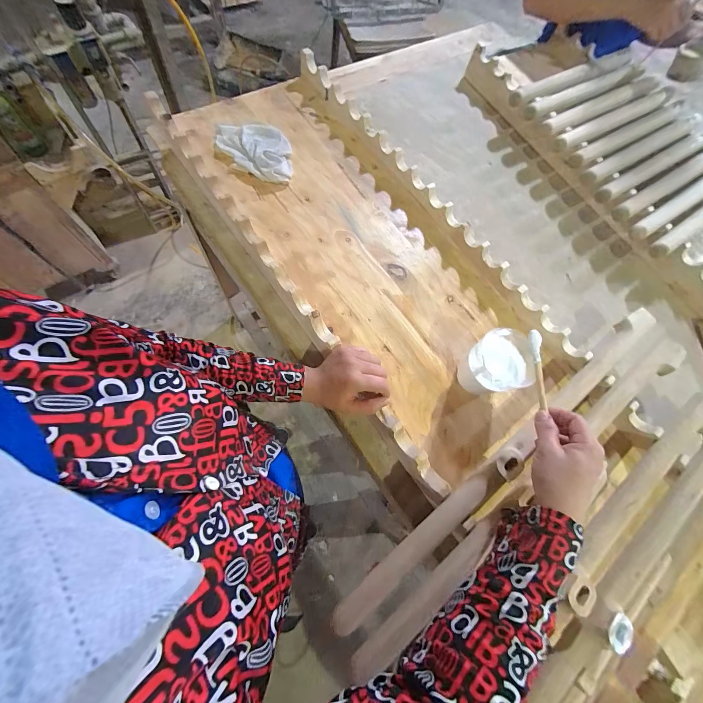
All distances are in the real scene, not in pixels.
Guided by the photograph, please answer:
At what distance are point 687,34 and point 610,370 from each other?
40.04 inches

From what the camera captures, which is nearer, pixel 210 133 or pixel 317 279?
pixel 317 279

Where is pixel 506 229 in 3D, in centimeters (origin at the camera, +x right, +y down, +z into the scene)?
(33.2, -26.2, 67.1)

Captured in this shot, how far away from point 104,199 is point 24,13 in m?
0.723

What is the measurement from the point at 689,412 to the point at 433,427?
1.317 ft

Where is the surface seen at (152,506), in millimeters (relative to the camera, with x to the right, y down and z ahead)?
(-128, 99, 202)

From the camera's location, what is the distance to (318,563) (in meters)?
1.225

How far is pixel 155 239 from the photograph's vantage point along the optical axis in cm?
152.6

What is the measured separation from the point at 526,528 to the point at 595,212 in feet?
2.481

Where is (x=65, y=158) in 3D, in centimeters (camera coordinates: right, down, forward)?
(-91.2, -61.5, 100.5)

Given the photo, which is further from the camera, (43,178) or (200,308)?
(200,308)

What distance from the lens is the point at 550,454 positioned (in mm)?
333

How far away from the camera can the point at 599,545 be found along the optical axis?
40.3 centimetres

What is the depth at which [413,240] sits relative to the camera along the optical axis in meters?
0.599

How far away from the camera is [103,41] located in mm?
854

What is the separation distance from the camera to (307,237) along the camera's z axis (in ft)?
1.856

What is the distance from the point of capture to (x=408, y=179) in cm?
60.4

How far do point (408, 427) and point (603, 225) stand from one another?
682 mm

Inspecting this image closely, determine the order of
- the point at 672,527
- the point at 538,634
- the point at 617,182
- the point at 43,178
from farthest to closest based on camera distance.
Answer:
the point at 43,178 → the point at 617,182 → the point at 672,527 → the point at 538,634

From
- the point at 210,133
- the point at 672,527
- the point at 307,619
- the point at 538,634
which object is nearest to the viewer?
the point at 538,634

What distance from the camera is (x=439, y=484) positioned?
41.4 centimetres

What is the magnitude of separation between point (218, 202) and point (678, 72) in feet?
3.872

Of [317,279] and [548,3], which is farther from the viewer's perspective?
[548,3]
